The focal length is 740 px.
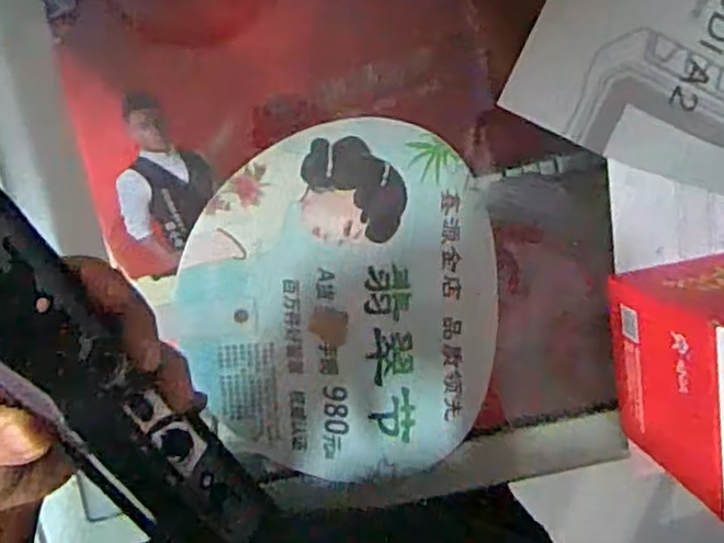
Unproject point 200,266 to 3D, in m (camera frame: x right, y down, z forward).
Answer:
(-0.092, -0.003, 0.418)

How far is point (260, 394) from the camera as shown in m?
0.441

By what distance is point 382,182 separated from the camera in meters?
0.424

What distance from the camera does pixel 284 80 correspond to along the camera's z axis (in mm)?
563

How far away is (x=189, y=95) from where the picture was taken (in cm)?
54.8

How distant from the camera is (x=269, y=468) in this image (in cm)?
44.6

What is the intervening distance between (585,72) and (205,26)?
28.2 cm

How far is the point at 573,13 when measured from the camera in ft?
1.358

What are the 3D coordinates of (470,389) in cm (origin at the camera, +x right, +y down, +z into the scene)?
(6.5, 7.2, 45.2)

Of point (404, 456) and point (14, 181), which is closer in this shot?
point (14, 181)

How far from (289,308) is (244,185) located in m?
0.076

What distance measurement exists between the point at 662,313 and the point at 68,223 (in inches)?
13.09

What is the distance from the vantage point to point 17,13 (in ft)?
1.316

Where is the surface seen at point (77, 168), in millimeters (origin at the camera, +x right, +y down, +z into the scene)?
(-168, -61, 429)

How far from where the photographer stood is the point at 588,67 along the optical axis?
421 millimetres

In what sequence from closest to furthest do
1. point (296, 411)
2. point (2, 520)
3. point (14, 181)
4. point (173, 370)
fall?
point (173, 370) < point (2, 520) < point (14, 181) < point (296, 411)

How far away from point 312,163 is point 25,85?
16.5 cm

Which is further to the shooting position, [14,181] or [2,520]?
[14,181]

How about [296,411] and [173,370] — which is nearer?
[173,370]

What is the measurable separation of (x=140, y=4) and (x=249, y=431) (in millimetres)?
316

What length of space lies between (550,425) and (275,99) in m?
0.308

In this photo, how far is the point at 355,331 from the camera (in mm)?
437

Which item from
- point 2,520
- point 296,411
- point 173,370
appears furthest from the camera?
point 296,411
